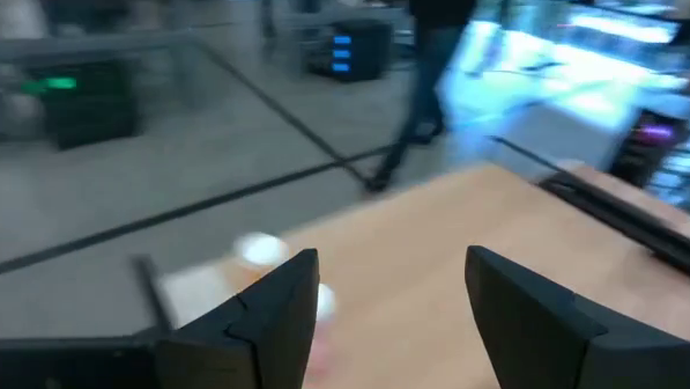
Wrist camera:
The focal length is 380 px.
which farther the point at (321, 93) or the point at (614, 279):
point at (321, 93)
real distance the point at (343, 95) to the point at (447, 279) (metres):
3.13
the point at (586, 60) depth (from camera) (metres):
3.86
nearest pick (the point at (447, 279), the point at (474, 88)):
point at (447, 279)
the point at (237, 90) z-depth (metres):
3.20
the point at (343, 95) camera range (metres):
3.29
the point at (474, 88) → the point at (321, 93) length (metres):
1.45
